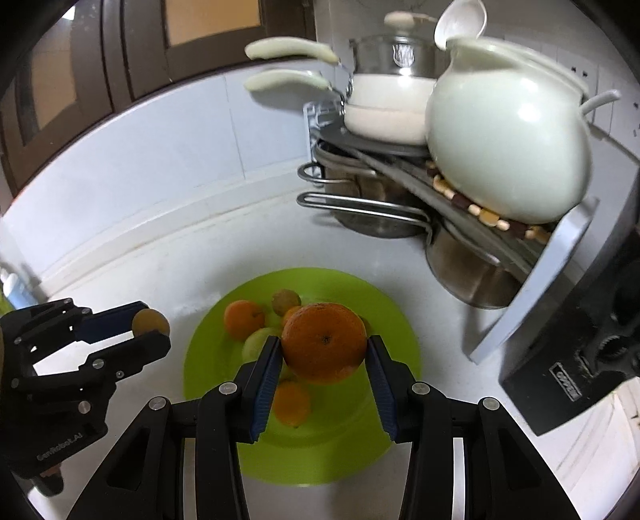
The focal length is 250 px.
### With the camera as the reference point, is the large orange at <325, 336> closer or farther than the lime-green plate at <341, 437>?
closer

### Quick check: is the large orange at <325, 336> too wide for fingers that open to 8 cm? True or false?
false

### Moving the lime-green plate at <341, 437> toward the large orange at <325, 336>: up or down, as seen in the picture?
up

